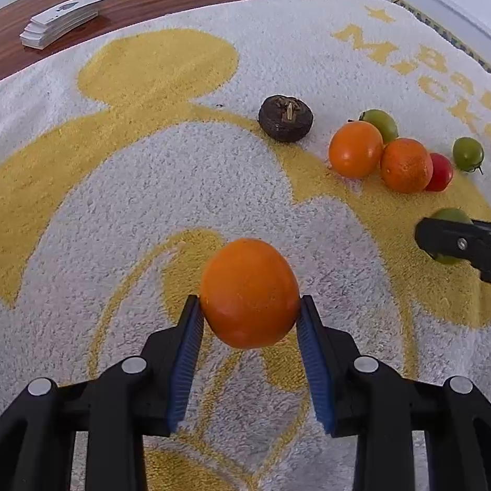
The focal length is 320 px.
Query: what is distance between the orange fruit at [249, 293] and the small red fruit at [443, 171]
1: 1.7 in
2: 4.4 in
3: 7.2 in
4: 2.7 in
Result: 3
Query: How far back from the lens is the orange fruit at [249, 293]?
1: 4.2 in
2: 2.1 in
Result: 1
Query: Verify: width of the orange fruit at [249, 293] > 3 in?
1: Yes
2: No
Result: 2
